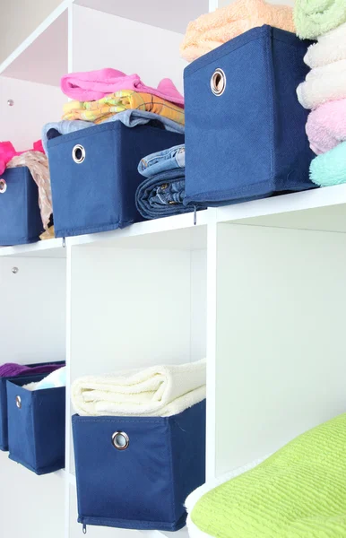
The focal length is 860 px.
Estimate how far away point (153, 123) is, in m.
1.592
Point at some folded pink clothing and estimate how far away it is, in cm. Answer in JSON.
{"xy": [114, 84], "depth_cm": 160.3}
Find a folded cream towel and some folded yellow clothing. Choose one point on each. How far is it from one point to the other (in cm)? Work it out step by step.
Folded cream towel: pixel (141, 392), depth: about 154.3 cm
Folded yellow clothing: pixel (121, 106), depth: about 155.9 cm
Gap across the image: about 51.9 cm
Depth gap = 155.9 - 154.3 = 1.6 cm
Total distance = sqrt(gap across the image^2 + depth gap^2) = sqrt(51.9^2 + 1.6^2) = 51.9 cm
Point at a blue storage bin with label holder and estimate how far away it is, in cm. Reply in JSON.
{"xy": [246, 119], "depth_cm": 119.8}
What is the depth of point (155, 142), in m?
1.565
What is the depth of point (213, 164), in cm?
125.0
